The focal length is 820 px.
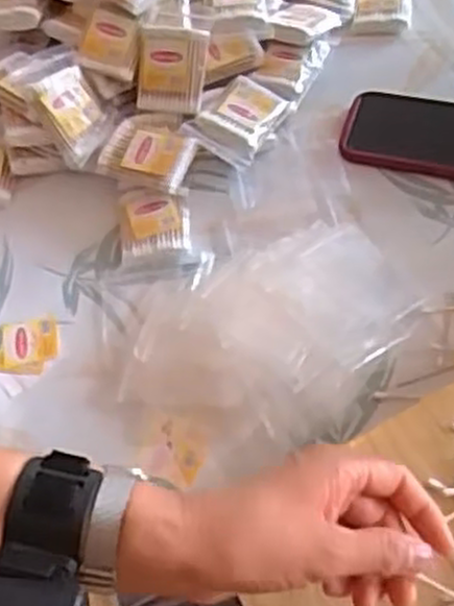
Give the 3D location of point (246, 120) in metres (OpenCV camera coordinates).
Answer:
(0.018, -0.161, 0.722)

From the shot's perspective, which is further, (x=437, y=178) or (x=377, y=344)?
(x=437, y=178)

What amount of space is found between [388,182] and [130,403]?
0.963 feet

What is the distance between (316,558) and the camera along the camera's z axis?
38.2cm

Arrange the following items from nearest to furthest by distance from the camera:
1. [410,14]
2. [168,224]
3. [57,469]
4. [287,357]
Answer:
[57,469] < [287,357] < [168,224] < [410,14]

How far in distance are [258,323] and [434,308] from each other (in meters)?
0.14

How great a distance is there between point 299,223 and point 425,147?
0.458ft

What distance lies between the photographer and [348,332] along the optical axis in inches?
23.48

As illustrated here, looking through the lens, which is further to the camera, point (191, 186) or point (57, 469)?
point (191, 186)

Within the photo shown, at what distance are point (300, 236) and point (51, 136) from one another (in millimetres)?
236

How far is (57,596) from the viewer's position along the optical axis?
358 mm

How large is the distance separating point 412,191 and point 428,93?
4.72 inches

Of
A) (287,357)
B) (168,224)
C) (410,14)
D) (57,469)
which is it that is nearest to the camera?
(57,469)

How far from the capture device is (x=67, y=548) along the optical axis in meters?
0.38

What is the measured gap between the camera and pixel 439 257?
0.67m

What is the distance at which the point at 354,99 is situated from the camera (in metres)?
0.76

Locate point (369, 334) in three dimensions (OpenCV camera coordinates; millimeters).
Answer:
(105, 23, 601)

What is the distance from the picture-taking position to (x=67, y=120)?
71.6 cm

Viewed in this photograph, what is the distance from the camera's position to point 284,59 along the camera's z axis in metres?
0.77

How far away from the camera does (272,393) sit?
23.32 inches

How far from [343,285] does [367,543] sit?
0.27m

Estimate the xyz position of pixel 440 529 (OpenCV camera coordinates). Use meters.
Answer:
(0.113, 0.120, 0.434)

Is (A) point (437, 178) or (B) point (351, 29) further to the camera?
(B) point (351, 29)
